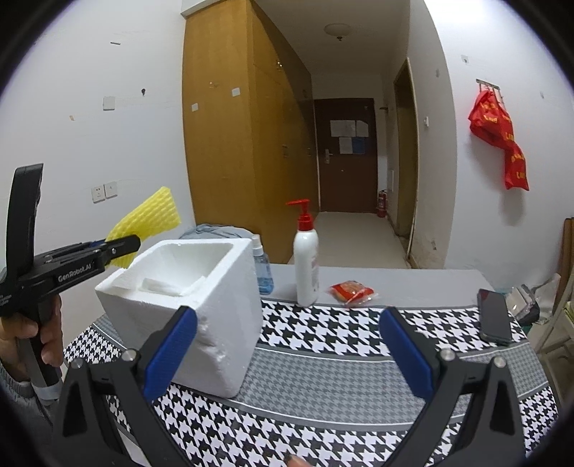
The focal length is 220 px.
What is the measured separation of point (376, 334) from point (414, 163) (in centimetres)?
258.4

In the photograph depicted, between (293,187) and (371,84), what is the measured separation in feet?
8.345

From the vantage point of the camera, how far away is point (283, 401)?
230 millimetres

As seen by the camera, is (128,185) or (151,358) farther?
(128,185)

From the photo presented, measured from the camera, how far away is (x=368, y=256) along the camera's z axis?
7.341 ft

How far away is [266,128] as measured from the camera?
1.523 metres

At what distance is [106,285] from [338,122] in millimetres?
3883

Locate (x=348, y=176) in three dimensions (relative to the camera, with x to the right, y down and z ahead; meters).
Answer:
(1.054, -1.181, 3.581)

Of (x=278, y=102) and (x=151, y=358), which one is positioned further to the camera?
(x=278, y=102)

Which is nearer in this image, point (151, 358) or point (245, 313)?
point (151, 358)

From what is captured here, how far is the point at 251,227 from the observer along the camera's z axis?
1.576 metres

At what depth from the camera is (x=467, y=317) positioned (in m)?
0.301

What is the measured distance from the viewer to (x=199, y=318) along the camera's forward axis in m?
0.176

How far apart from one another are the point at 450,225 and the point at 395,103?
2.002 m

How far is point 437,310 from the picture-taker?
0.344 metres

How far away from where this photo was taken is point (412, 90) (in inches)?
54.39

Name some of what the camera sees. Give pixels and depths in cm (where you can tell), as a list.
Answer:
- red packet (353, 292): 40.3 cm
- white pump bottle (307, 266): 38.1 cm
- dark phone (495, 316)
- table (323, 377): 26.0 cm
- foam box (215, 305): 20.4 cm
- blue spray bottle (262, 269): 45.1 cm

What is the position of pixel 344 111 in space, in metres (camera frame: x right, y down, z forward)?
(0.972, -2.246, 3.153)
